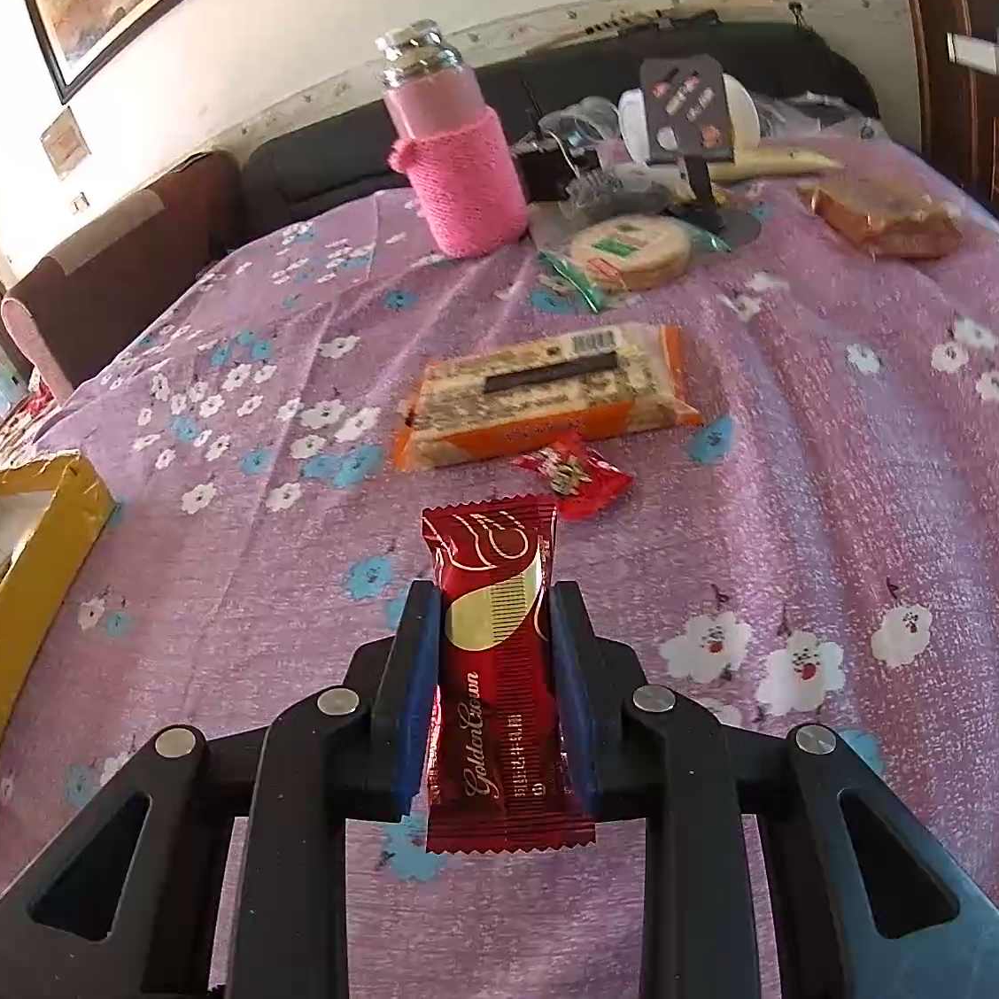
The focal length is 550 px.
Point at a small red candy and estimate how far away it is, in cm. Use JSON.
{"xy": [578, 475], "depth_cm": 19.2}
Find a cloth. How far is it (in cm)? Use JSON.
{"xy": [873, 468], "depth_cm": 15.8}
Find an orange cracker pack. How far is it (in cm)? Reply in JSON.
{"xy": [547, 393], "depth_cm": 22.2}
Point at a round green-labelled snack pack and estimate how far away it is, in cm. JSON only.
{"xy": [631, 251], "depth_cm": 29.8}
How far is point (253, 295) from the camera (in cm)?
51.5
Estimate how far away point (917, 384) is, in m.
0.174
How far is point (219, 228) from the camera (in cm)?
157.1
